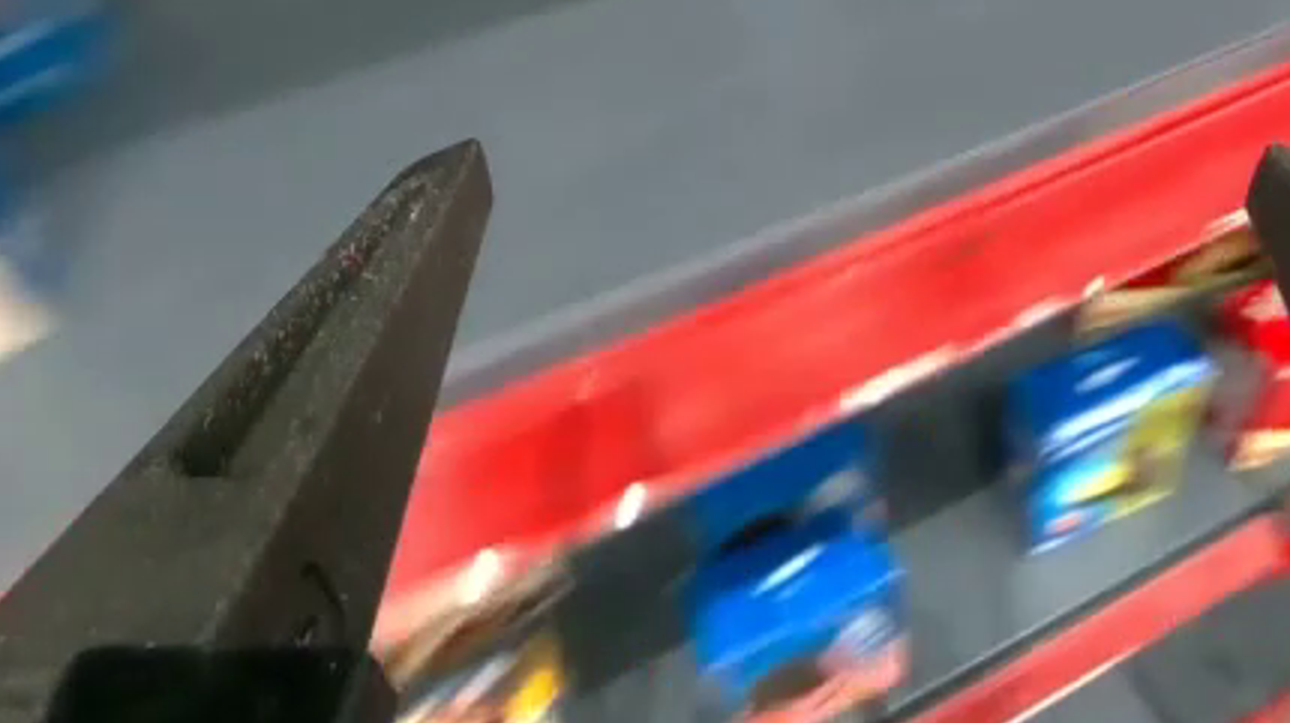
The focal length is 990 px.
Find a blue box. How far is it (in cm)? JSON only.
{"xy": [1108, 403], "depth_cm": 50.3}
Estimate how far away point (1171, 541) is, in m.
0.567
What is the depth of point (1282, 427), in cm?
58.0
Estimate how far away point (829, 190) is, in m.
0.225
